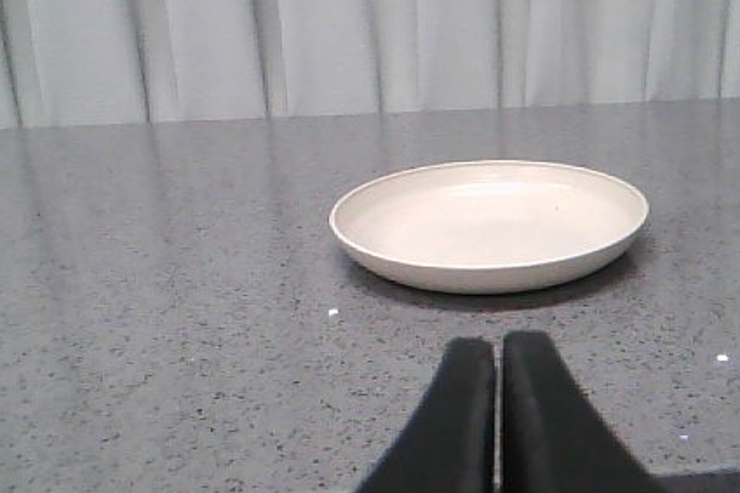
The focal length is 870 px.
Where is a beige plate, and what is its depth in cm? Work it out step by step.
Position in the image: (476, 225)
Edges: (331, 226), (639, 226)
Size in pixels = 639 - 331 = 308 px
True size ~ 18.9 cm
Depth = focal length * true size / size in pixels = 870 * 18.9 / 308 = 53.4 cm
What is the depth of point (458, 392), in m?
0.098
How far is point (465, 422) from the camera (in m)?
0.092
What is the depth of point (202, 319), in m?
0.469
